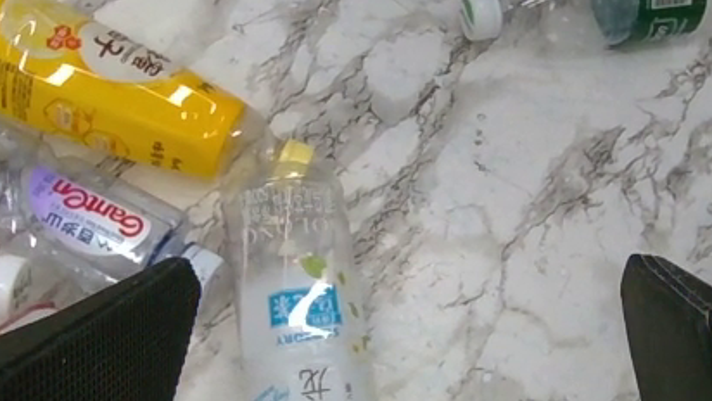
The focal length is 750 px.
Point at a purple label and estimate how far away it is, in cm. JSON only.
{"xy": [94, 222], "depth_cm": 35.3}
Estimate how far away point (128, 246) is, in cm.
35.2
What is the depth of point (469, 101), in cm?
49.8
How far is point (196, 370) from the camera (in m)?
0.389
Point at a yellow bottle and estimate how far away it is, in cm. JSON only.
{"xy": [7, 49], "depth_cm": 37.0}
